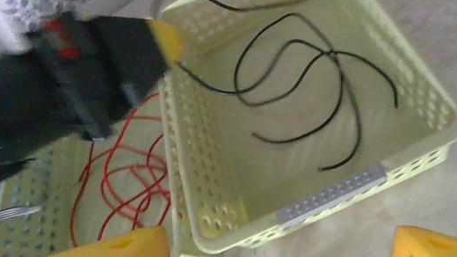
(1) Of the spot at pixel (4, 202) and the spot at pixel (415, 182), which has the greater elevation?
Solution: The spot at pixel (4, 202)
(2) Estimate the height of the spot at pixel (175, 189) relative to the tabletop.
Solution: Approx. 3.1 inches
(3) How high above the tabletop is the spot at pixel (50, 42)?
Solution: Approx. 8.8 inches
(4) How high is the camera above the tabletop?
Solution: Approx. 12.1 inches
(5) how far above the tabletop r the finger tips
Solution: Approx. 8.5 inches
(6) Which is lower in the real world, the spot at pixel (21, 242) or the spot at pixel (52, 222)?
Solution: The spot at pixel (52, 222)
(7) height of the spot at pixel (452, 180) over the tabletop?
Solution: Approx. 0.0 inches
